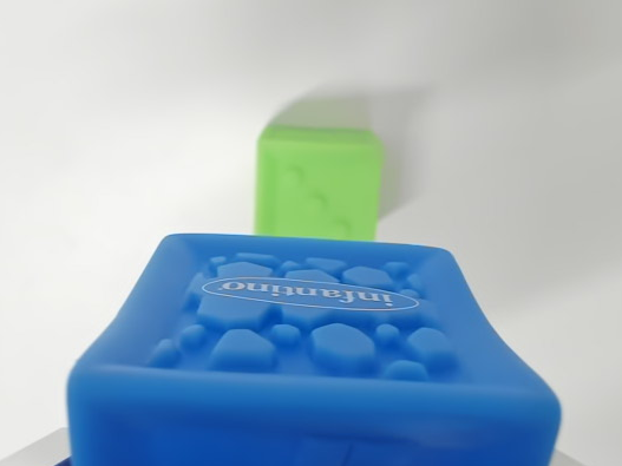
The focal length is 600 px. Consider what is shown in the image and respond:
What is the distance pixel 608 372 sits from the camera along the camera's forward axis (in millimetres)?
338

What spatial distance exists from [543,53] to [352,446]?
10.49 inches

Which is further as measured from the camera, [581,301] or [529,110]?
[581,301]

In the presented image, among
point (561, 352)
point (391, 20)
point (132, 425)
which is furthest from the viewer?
point (561, 352)

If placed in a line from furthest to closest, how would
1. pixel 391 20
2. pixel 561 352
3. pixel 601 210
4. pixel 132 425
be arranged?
1. pixel 561 352
2. pixel 601 210
3. pixel 391 20
4. pixel 132 425

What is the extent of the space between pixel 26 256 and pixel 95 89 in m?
0.098

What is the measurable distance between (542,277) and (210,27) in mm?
213

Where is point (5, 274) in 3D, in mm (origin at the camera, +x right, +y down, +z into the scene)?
(-164, 22, 321)

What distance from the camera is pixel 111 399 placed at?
6.9 cm

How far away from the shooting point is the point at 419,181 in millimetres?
306

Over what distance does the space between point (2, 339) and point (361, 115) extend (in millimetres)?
231

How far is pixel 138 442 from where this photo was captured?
71 millimetres

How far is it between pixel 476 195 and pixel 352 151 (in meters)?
0.090

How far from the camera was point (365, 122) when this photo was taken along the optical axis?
0.298 m

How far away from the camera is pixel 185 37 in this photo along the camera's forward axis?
286mm

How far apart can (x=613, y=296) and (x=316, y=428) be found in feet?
0.990

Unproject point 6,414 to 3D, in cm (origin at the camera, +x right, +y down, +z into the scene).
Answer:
(-17.6, 10.5, 34.6)

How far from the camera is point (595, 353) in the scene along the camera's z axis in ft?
1.097

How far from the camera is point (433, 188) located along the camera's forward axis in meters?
0.307

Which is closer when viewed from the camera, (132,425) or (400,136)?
(132,425)

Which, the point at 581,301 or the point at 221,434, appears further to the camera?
the point at 581,301

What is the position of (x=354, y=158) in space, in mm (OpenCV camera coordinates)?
(18, -31, 252)

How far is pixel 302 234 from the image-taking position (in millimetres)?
262
